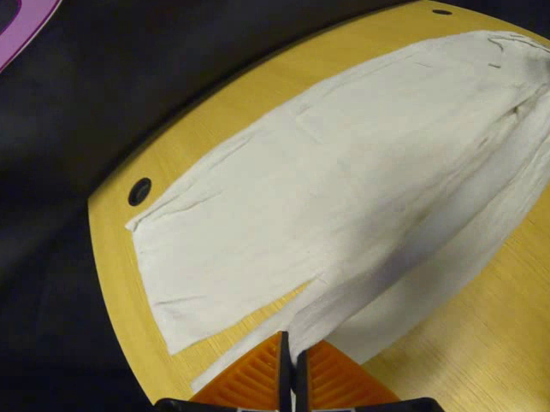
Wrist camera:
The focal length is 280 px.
the surface at (347,238) depth from viewpoint (millimeters) ... 204
depth reading for the surface at (387,182) (millimeters) ... 207
the surface at (368,135) depth from viewpoint (millimeters) ... 233
